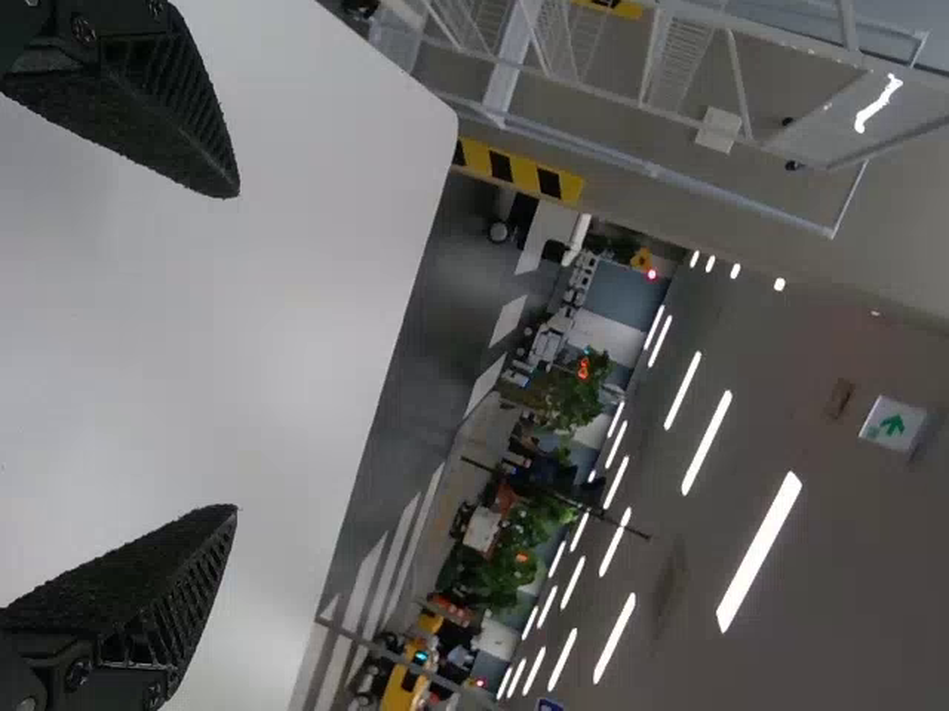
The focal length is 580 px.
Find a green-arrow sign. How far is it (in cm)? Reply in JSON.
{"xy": [894, 424], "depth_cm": 278.2}
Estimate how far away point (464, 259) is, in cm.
430.0
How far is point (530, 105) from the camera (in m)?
2.049
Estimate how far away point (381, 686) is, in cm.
701.1
